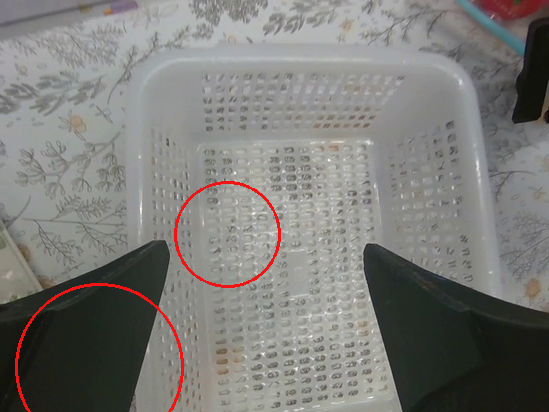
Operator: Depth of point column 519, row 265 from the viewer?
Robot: 0.38m.
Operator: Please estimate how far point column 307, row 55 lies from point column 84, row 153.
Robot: 0.22m.
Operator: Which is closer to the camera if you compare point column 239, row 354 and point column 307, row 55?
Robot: Point column 307, row 55.
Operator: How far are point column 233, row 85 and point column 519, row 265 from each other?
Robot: 0.37m.
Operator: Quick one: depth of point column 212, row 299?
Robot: 0.32m.
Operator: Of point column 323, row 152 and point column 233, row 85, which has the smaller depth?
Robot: Point column 233, row 85.
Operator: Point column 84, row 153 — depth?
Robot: 0.32m.
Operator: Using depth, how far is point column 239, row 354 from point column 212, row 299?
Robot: 0.06m.
